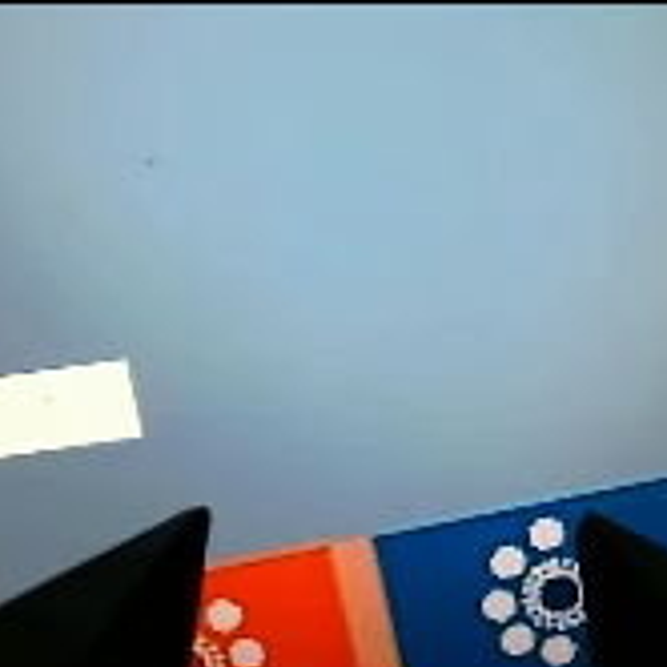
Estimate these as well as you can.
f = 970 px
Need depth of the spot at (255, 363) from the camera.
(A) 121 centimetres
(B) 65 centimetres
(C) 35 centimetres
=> (C) 35 centimetres
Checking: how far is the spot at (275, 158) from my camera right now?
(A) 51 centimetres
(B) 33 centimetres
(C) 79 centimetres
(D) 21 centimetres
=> (B) 33 centimetres
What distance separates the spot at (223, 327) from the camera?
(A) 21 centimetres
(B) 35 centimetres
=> (B) 35 centimetres
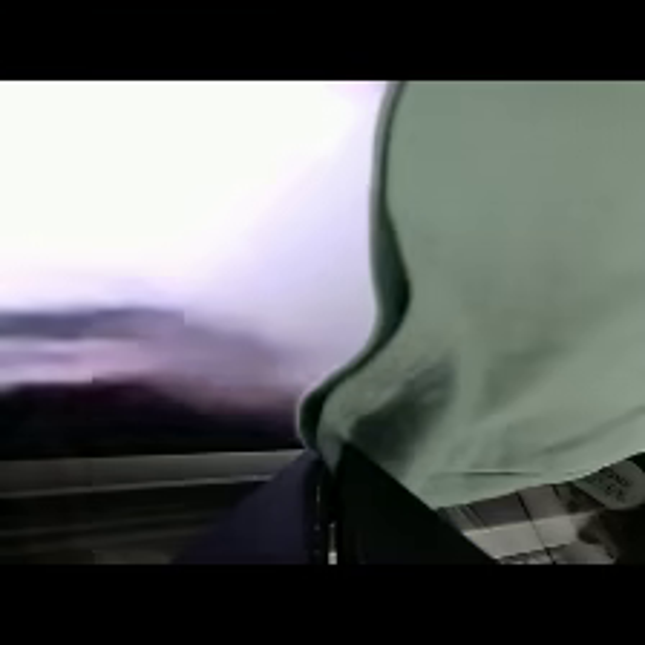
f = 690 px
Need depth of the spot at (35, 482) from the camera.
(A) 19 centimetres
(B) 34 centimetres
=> (A) 19 centimetres
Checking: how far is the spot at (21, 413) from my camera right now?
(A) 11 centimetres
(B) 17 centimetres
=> (B) 17 centimetres
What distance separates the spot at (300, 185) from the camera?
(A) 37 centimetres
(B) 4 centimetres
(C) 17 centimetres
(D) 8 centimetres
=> (C) 17 centimetres
